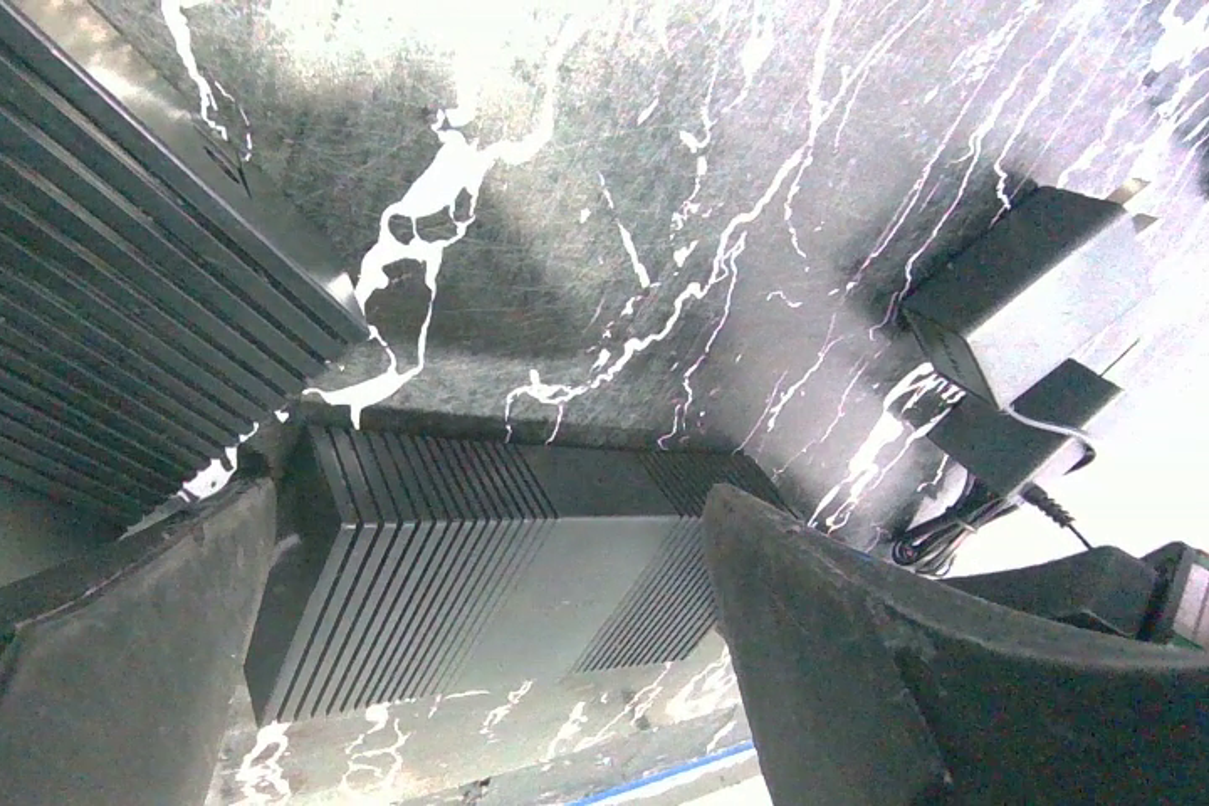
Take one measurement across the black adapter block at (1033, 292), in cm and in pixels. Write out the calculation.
Actual size ≈ 4.0 cm
Endpoints: (985, 234), (1079, 347)
Size in the image = √((1079 - 985)² + (347 - 234)²) = 147 px
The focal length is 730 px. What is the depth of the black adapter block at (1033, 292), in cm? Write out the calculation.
Depth = focal length · actual size / size in the image = 730 · 4.0 / 147 = 19.9 cm
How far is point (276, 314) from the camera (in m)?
0.097
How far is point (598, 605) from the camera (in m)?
0.188
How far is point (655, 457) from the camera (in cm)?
19.5
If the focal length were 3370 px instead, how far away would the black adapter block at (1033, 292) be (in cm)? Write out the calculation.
Depth = focal length · actual size / size in the image = 3370 · 4.0 / 147 = 91.7 cm
